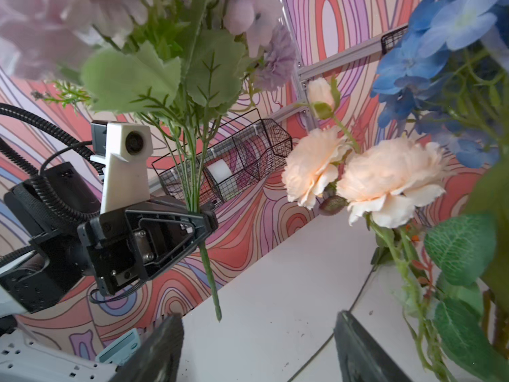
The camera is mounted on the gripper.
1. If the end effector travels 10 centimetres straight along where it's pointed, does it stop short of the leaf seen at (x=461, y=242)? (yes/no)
no
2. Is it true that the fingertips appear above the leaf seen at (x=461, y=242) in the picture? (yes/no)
no
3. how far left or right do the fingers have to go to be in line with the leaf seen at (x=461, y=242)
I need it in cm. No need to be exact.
13 right
